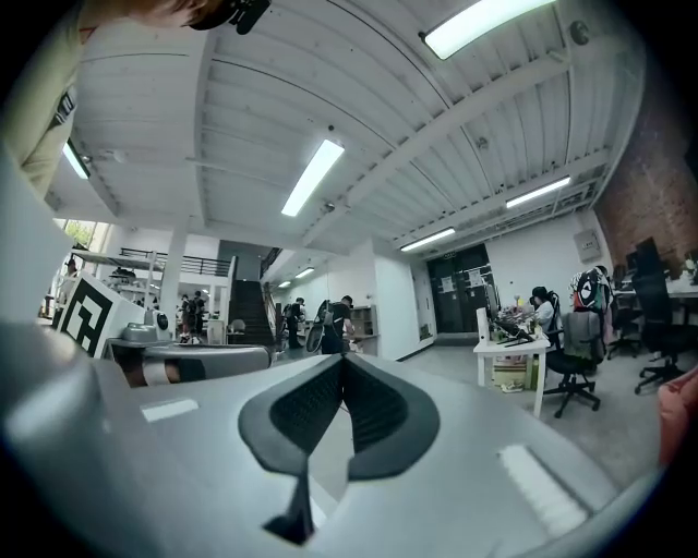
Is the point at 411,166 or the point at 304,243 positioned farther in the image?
the point at 304,243

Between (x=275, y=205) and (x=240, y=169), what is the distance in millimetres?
848

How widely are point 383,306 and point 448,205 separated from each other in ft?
7.821

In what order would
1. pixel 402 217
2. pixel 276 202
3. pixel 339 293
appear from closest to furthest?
pixel 276 202 < pixel 402 217 < pixel 339 293

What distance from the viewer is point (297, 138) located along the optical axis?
4.668 feet

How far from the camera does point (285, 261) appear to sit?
4.696m

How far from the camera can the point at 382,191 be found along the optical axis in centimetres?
235.0

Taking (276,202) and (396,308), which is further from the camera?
(396,308)

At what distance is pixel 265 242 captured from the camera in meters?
3.220

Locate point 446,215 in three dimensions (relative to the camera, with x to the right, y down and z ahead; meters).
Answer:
(2.071, -1.182, 2.971)

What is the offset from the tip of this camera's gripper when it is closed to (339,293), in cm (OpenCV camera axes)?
(-14.2, 49.8, 423.2)

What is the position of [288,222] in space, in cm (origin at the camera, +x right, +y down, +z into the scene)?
(-108.9, -96.1, 300.5)

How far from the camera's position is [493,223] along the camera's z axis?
9.331 feet

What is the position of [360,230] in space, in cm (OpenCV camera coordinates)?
(33.0, -92.7, 352.4)

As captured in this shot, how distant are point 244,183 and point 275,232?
4.842 feet

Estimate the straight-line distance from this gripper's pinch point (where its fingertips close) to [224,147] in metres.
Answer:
2.312

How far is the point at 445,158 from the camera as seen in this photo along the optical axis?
1.687 m

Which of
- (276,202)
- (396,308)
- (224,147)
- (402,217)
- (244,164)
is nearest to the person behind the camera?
(224,147)

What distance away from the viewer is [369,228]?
3438mm

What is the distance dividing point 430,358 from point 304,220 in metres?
3.967

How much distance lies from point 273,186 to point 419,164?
79.08 inches

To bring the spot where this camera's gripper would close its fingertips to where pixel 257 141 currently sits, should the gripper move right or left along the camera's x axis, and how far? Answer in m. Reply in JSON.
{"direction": "left", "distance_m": 0.922}

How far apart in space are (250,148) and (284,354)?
12.607 feet

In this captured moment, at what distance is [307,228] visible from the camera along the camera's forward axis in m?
3.273

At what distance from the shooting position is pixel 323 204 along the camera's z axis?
2569mm

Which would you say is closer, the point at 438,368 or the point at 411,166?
the point at 411,166

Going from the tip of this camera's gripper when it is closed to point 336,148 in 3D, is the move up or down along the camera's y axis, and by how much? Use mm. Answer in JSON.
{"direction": "up", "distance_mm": 1100}
